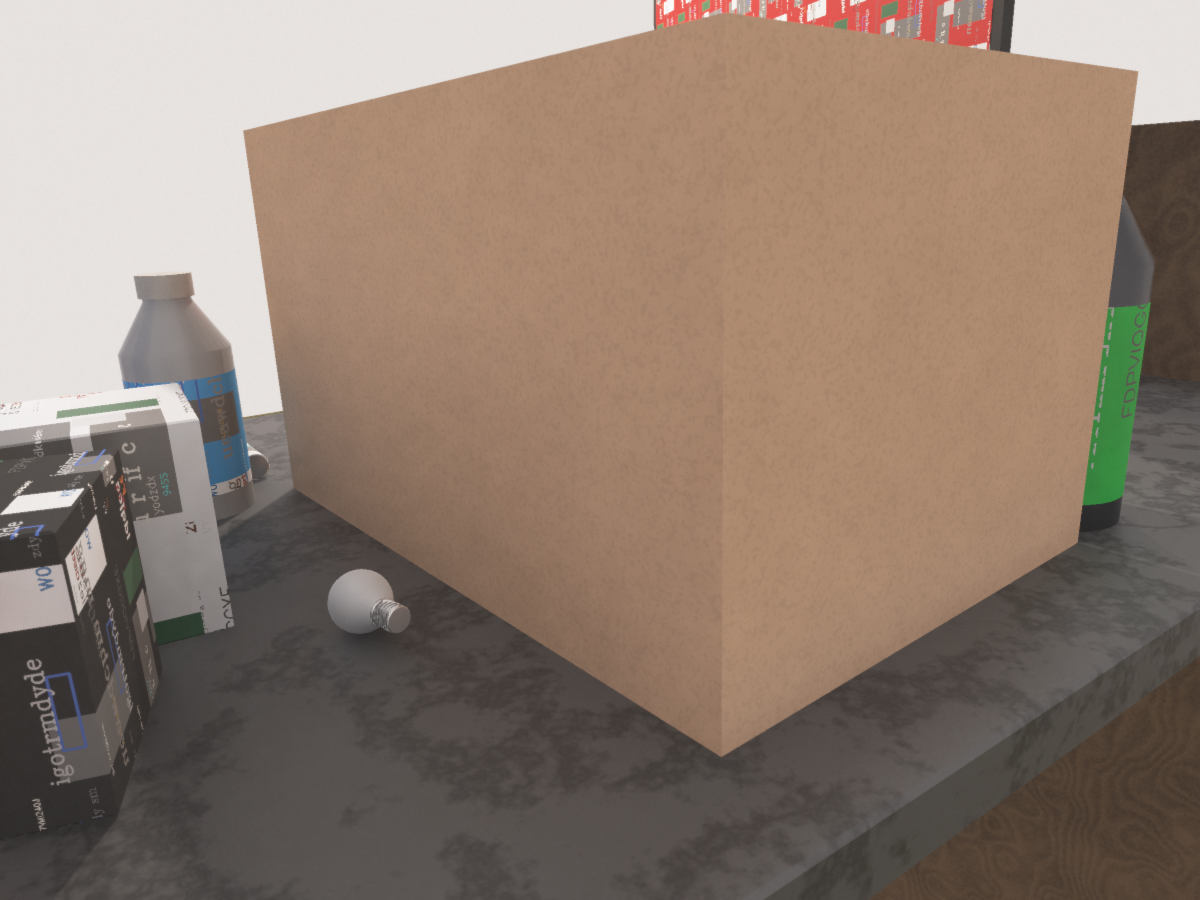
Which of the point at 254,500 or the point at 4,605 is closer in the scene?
the point at 4,605

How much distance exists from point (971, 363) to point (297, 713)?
285 millimetres

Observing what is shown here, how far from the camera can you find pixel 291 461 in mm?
560

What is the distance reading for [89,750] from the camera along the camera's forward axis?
0.26 meters

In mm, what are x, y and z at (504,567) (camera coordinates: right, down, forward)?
(-41, 50, 369)

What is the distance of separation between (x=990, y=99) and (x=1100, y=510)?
0.797 ft

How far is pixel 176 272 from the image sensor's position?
0.50 metres

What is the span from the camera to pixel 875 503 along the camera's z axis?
12.23 inches

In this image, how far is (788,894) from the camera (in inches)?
9.20

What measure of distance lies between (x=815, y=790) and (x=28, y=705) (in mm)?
232

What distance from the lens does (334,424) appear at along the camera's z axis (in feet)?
1.60

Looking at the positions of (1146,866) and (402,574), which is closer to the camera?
(402,574)

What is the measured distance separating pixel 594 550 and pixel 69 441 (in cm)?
20.7

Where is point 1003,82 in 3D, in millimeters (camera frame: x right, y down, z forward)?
(144, -131, 309)

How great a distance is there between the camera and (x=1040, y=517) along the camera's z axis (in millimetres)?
403

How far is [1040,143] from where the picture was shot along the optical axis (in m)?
0.33

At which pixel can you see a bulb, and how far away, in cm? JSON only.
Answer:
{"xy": [366, 604], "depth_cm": 35.7}

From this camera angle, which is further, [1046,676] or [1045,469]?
[1045,469]
